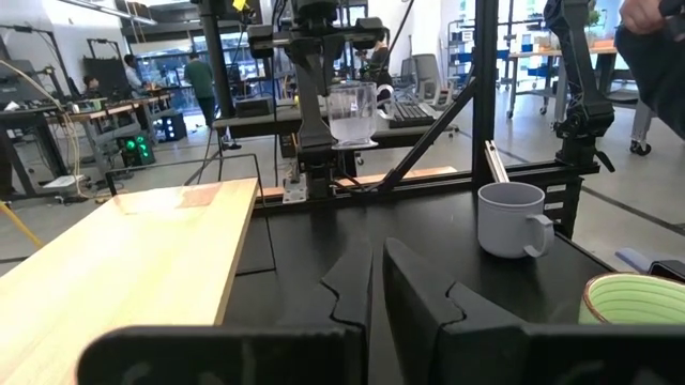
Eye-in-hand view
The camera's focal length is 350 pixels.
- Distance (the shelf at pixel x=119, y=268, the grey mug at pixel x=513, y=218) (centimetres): 44.8
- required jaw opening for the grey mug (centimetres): 9.5
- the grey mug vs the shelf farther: grey mug
